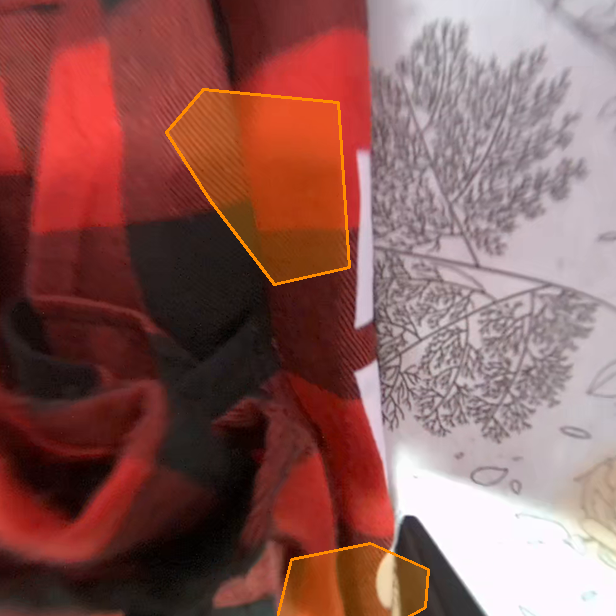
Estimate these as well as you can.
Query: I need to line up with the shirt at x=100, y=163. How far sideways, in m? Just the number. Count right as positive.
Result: -0.044
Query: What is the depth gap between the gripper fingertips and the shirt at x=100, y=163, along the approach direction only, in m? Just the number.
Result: 0.036
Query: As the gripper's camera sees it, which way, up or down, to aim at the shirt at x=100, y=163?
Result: up
